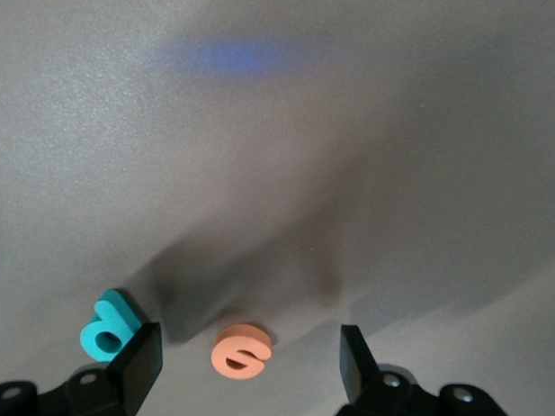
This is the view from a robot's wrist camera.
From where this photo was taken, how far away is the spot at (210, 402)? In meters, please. 0.174 meters.
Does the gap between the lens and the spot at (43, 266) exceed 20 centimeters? No.
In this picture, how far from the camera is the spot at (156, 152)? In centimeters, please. 12.8 centimeters.
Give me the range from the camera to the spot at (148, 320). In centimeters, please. 15.5 centimeters.
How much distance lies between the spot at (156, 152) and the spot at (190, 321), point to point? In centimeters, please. 7.7 centimeters.
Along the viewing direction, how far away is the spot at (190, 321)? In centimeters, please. 15.6 centimeters.
